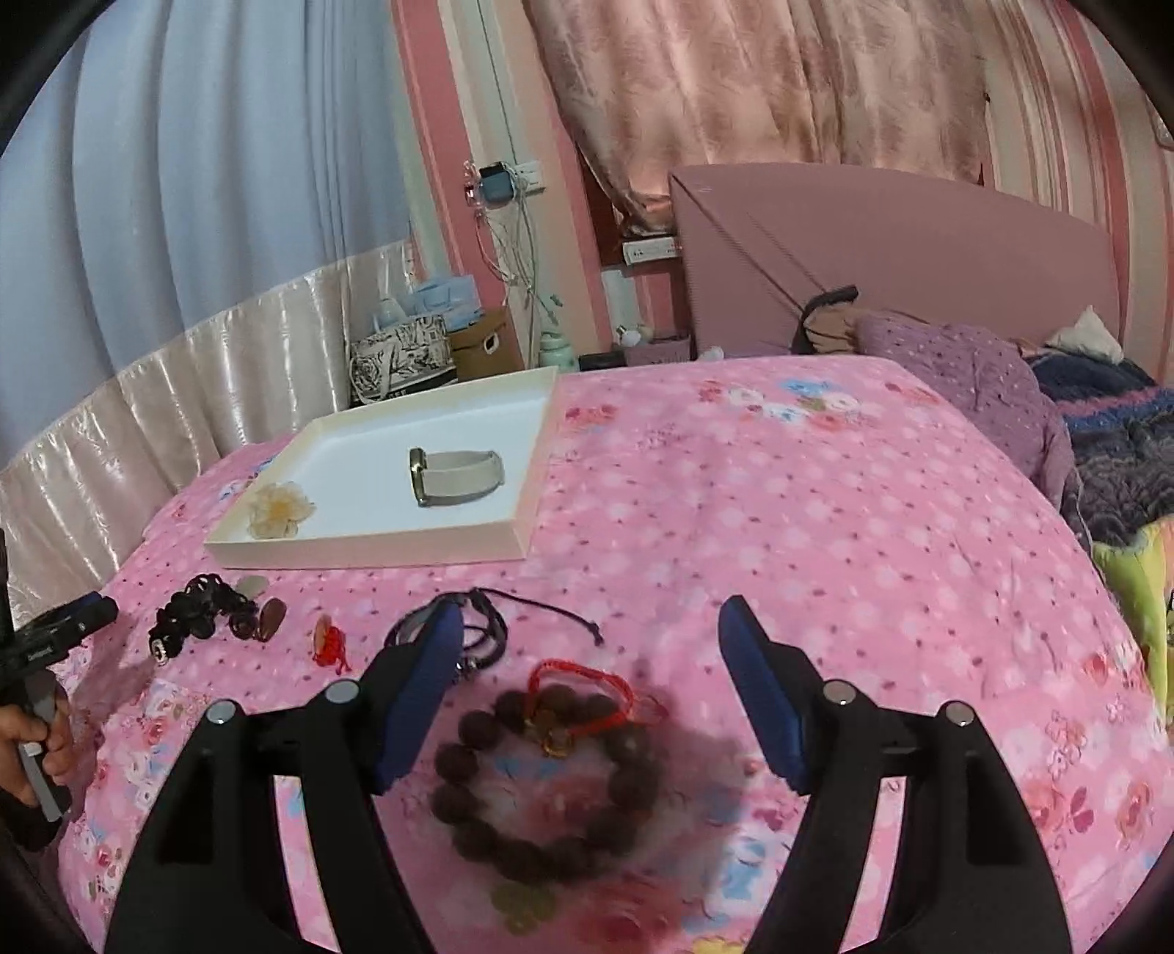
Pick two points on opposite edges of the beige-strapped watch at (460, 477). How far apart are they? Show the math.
True size ≈ 7.3 cm
Edge pixels: (410, 477), (504, 477)
Size in pixels = 504 − 410 = 94 px
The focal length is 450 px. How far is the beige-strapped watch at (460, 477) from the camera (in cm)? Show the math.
Distance from the camera = focal length × true size / size in pixels = 450 × 7.3 / 94 = 34.9 cm
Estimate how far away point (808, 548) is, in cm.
23.0
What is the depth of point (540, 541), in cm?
29.0
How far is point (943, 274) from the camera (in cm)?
92.2
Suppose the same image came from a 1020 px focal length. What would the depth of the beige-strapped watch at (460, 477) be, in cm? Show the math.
Distance from the camera = focal length × true size / size in pixels = 1020 × 7.3 / 94 = 79.2 cm
